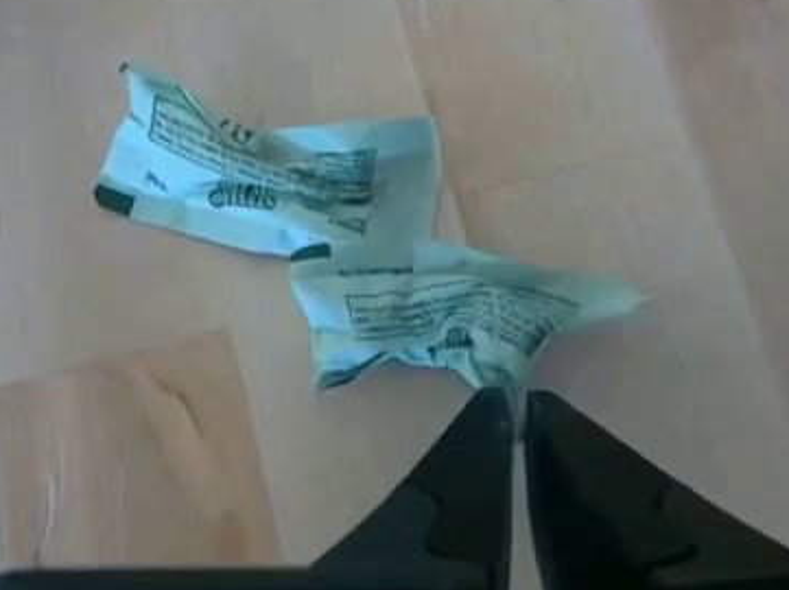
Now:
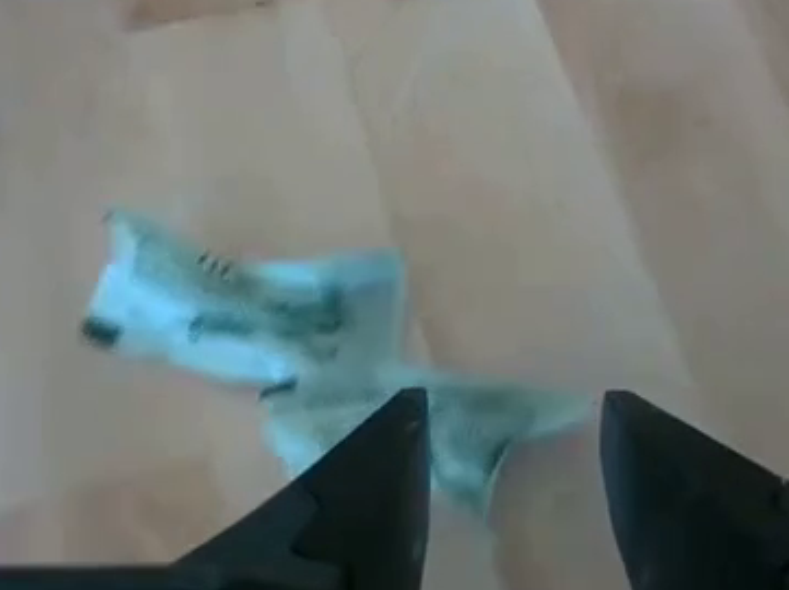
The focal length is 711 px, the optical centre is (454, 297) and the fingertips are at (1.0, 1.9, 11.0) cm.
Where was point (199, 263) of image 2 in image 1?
[221, 126]
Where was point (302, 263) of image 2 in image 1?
[329, 130]
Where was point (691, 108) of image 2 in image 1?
out of view
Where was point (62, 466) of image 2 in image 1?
[76, 335]
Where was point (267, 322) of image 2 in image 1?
[293, 191]
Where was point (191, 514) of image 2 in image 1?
[214, 387]
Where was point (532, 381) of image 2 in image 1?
[574, 264]
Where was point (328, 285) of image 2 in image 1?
[358, 154]
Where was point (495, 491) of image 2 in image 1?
[535, 373]
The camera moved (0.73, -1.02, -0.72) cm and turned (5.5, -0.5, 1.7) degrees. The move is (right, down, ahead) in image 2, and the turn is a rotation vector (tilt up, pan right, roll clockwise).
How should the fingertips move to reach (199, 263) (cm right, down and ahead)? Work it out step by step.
In image 1: (221, 126)
Lens distortion: small
Corrected for the turn = (221, 126) rotated by (-5.5, 0.5, -1.7) degrees = (228, 204)
Parallax in y = 204 - 263 = -59 px
Pixels from centre = 204 - 297 = -93 px
Depth = (focal length · move down - pixels from centre · move ahead) / parallax = (711 · (-1.02) - (-93) · (-0.72)) / (-59) = (-725.22 - 66.96) / (-59) = -792.18 / (-59) = 13.4 cm
Right of the camera = (x - centre x) · depth / focal length = (199 - 454) · 13.4 / 711 = -4.8 cm
Down from the camera = (y - centre y) · depth / focal length = (263 - 297) · 13.4 / 711 = -0.6 cm
Offset = (right, down, depth) - fingertips = (-4.8, -0.6, 13.4) - (1.0, 1.9, 11.0) = (-5.8, -2.5, 2.4) cm
Is that point where the fingertips would close? no
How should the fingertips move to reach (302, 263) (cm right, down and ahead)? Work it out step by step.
In image 1: (329, 130)
Lens distortion: small
Corrected for the turn = (329, 130) rotated by (-5.5, 0.5, -1.7) degrees = (334, 204)
Parallax in y = 204 - 263 = -59 px
Pixels from centre = 204 - 297 = -93 px
Depth = (focal length · move down - pixels from centre · move ahead) / parallax = (711 · (-1.02) - (-93) · (-0.72)) / (-59) = (-725.22 - 66.96) / (-59) = -792.18 / (-59) = 13.4 cm
Right of the camera = (x - centre x) · depth / focal length = (302 - 454) · 13.4 / 711 = -2.9 cm
Down from the camera = (y - centre y) · depth / focal length = (263 - 297) · 13.4 / 711 = -0.6 cm
Offset = (right, down, depth) - fingertips = (-2.9, -0.6, 13.4) - (1.0, 1.9, 11.0) = (-3.9, -2.5, 2.4) cm
Is that point where the fingertips would close? no
